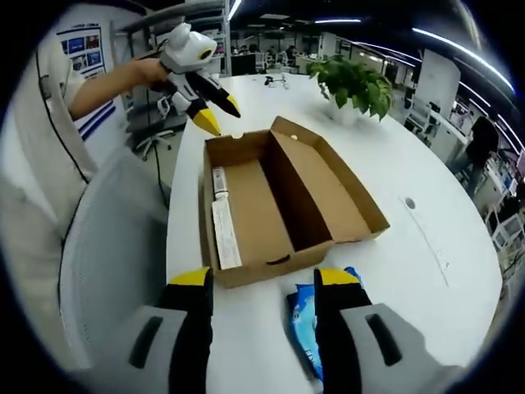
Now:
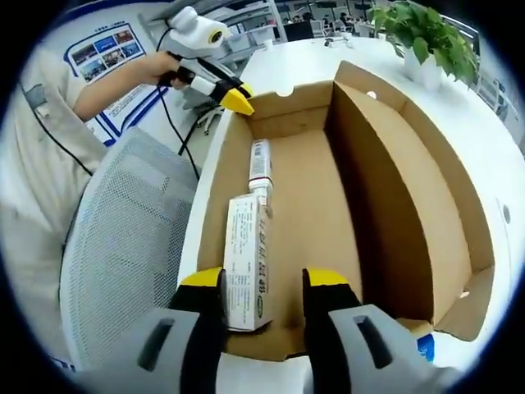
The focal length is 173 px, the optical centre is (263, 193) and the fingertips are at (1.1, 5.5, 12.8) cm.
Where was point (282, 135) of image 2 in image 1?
[233, 164]
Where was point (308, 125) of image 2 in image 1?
[250, 159]
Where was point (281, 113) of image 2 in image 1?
[233, 149]
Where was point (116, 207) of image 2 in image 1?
[106, 211]
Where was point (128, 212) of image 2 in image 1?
[114, 217]
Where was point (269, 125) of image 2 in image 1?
[224, 156]
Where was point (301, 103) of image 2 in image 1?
[247, 143]
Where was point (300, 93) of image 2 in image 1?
[247, 137]
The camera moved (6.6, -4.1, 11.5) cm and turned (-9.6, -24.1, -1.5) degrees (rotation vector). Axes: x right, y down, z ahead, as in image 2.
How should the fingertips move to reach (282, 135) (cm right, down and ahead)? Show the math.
Match in image 1: (233, 164)
Lens distortion: too large to triangulate
Depth by eye ≈ 28.0 cm
Right of the camera ≈ 3.3 cm
Down from the camera ≈ -10.0 cm
Offset = (right, down, depth) − fingertips = (3.3, -10.0, 28.0) − (1.1, 5.5, 12.8) = (2.2, -15.5, 15.2) cm
Between the fingers? no
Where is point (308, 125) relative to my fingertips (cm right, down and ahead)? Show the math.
Match in image 1: (250, 159)
Lens distortion: too large to triangulate
Depth by eye ≈ 26.1 cm
Right of the camera ≈ 7.5 cm
Down from the camera ≈ -11.1 cm
Offset = (right, down, depth) − fingertips = (7.5, -11.1, 26.1) − (1.1, 5.5, 12.8) = (6.4, -16.6, 13.3) cm
Between the fingers? no
